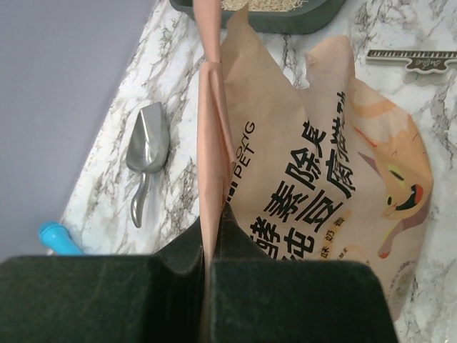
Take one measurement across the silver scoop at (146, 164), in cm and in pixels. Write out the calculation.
Actual size ≈ 6.8 cm
Edge pixels: (125, 158), (160, 168)
Size in the image = √((160 - 125)² + (168 - 158)²) = 36 px
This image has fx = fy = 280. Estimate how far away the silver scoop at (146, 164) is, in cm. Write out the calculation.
Depth = focal length · actual size / size in the image = 280 · 6.8 / 36 = 52.9 cm
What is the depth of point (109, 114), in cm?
64.0
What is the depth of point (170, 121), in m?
0.538
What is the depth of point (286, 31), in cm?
45.3
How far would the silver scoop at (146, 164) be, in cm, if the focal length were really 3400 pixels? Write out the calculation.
Depth = focal length · actual size / size in the image = 3400 · 6.8 / 36 = 642.2 cm
